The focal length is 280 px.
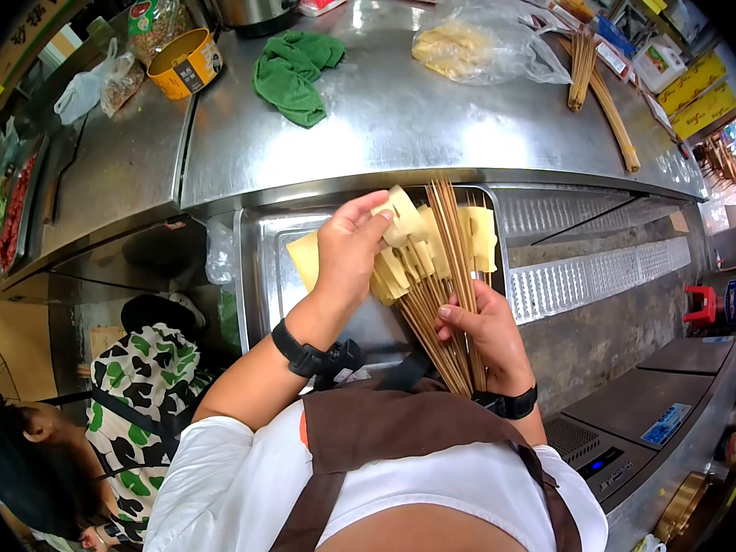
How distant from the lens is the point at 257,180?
1.034ft

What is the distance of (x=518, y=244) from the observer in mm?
1161

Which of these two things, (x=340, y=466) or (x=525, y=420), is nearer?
(x=340, y=466)

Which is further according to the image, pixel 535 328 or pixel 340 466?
pixel 535 328

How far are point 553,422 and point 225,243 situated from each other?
121.5 cm

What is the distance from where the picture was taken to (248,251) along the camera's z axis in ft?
1.20

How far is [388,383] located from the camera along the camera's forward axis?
310 millimetres

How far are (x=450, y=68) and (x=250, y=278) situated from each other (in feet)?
1.42

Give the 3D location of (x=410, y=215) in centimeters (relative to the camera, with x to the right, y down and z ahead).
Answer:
(4.7, -6.7, 30.8)

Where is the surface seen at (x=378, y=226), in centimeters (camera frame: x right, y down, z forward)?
(1.0, -4.9, 28.1)

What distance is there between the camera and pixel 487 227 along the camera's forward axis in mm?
361

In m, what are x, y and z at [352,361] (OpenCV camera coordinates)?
(-0.017, 0.096, 0.308)

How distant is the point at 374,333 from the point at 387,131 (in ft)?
0.91

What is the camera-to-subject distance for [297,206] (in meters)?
0.43

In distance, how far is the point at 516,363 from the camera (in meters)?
0.28

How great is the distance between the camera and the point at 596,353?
1.12 metres

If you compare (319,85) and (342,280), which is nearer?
(342,280)

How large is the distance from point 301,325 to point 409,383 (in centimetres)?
14.6

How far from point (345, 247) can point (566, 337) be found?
4.447 feet

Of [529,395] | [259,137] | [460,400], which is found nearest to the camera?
[460,400]

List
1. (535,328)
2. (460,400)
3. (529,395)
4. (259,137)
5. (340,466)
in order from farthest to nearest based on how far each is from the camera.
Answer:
(535,328) > (259,137) > (529,395) > (460,400) > (340,466)

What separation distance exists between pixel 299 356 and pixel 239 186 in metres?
0.22

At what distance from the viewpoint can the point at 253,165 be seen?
1.038 ft
